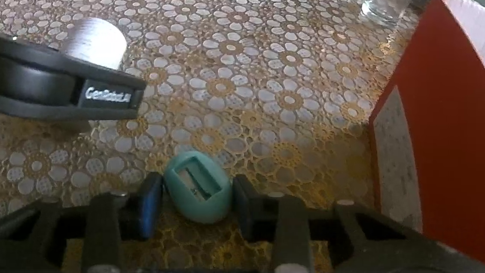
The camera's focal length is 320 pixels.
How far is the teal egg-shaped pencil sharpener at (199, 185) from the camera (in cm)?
15.8
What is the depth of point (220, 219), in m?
0.162
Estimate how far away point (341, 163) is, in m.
0.187
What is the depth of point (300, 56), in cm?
25.2
